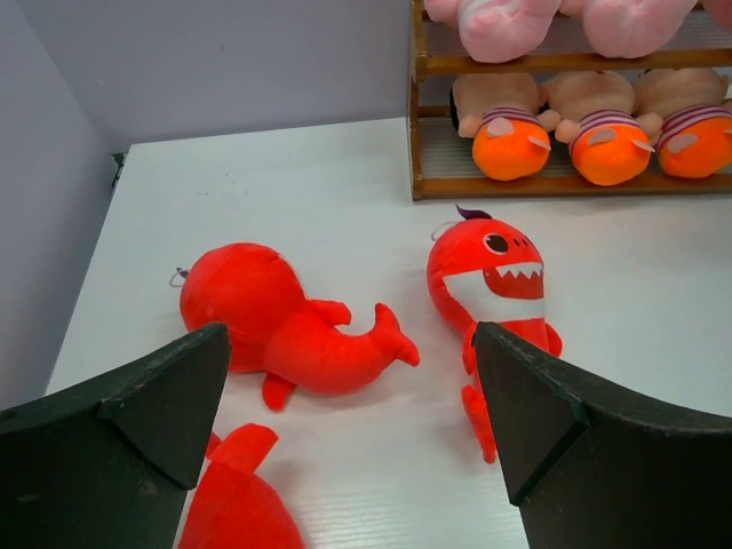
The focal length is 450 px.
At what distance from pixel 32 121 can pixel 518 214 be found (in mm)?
592

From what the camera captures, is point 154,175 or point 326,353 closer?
point 326,353

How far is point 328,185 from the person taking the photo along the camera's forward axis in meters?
0.598

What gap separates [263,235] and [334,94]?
0.254 meters

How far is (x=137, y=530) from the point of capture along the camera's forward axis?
0.302ft

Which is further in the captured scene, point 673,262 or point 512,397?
point 673,262

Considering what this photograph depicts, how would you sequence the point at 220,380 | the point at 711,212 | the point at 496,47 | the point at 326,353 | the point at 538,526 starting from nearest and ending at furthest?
the point at 538,526 → the point at 220,380 → the point at 326,353 → the point at 496,47 → the point at 711,212

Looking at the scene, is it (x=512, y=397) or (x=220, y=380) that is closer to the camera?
(x=512, y=397)

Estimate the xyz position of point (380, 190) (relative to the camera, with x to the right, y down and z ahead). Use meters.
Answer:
(0.014, -0.119, 0.587)

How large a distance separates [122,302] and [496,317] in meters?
0.399

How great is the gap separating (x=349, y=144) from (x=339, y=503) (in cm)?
47.6

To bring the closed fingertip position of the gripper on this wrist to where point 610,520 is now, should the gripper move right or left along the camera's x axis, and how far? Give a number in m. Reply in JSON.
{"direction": "right", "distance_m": 0.045}

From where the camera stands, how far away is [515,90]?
0.540 m

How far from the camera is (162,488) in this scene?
10.3 cm

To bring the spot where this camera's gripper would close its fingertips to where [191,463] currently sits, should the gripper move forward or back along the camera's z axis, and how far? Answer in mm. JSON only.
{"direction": "back", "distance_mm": 31}

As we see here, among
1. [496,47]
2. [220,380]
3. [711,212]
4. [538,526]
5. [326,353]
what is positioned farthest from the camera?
[711,212]

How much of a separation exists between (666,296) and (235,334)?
0.438 m

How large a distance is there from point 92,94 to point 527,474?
0.726 metres

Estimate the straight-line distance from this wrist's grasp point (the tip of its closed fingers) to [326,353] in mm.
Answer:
232

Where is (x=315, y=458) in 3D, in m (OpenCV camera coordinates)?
(-0.047, 0.153, 0.385)

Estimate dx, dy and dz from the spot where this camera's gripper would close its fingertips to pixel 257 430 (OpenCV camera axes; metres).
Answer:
(-0.077, 0.095, 0.182)

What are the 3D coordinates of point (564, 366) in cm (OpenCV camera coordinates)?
(4.4, 2.0, 10.1)

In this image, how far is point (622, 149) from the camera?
0.483m

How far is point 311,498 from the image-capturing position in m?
0.366

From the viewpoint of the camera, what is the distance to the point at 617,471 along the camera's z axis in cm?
6.6

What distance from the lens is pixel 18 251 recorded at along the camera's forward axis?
0.475 meters

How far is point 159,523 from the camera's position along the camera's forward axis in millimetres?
101
